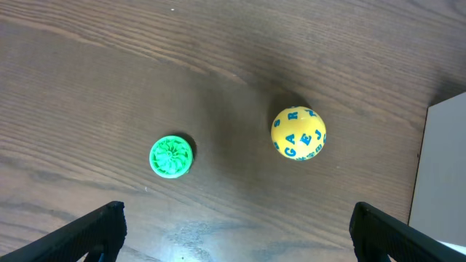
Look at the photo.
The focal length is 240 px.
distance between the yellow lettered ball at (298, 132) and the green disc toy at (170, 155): 15.3 centimeters
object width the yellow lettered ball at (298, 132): 6.2 centimeters
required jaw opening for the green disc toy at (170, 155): 5.2 centimeters
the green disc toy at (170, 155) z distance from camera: 28.6 centimeters
